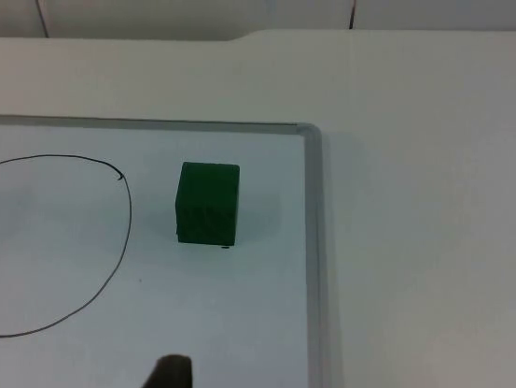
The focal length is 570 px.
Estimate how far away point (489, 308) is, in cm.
43.9
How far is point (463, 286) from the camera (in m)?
0.453
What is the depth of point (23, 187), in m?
0.540
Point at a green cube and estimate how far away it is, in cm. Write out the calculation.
Position in the image: (208, 187)
Opposite edges: (204, 243), (209, 164)
Apparent size = √((209 − 204)² + (243 − 164)²) = 79 px
Physical size ≈ 6.7 cm
Depth = focal length × physical size ÷ apparent size = 570 × 6.7 ÷ 79 = 48.3 cm
